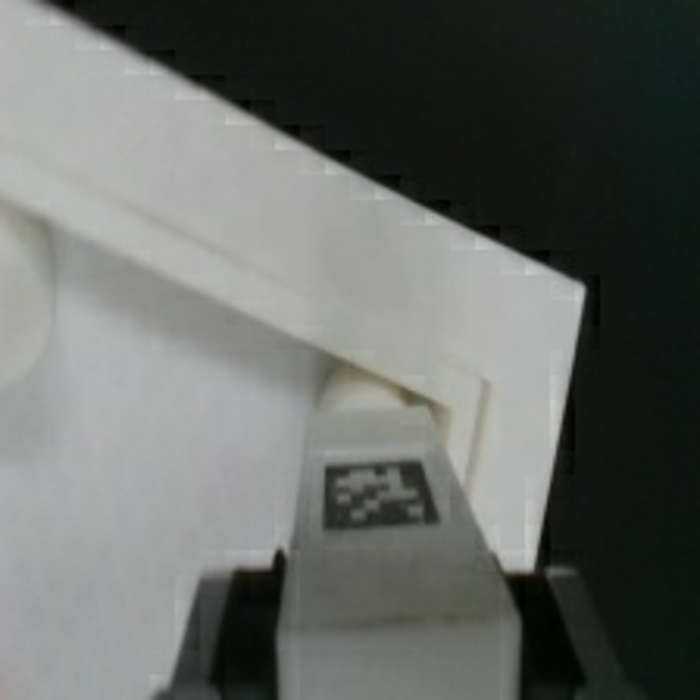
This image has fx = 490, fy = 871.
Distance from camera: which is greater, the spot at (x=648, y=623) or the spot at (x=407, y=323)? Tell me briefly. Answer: Farther: the spot at (x=648, y=623)
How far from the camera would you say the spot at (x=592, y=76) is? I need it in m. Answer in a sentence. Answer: It's 0.150 m away.
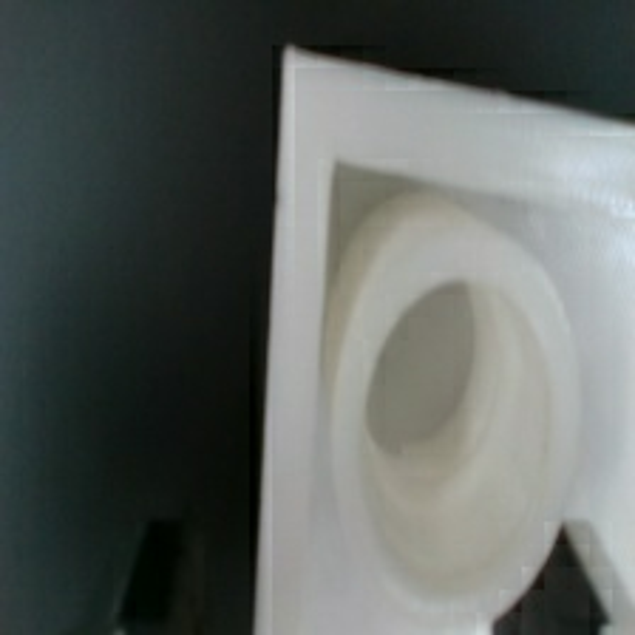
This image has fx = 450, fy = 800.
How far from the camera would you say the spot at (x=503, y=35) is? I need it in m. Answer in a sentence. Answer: It's 0.081 m away.
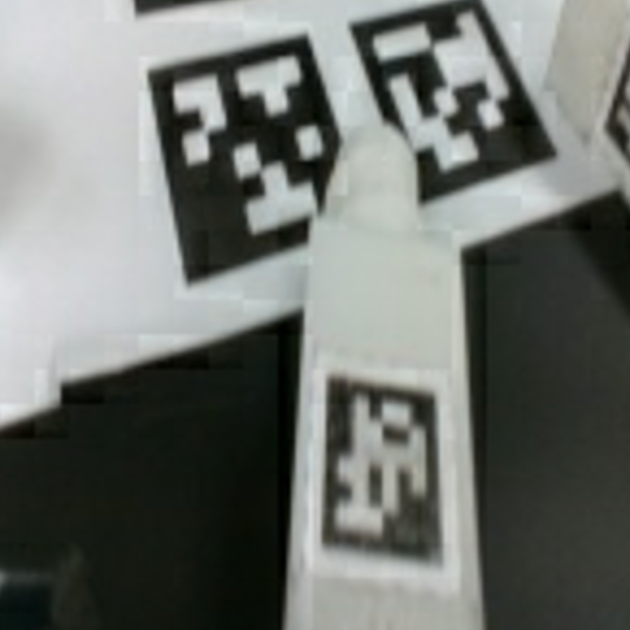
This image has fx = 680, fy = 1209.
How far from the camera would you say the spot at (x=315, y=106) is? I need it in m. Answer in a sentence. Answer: It's 0.190 m away.
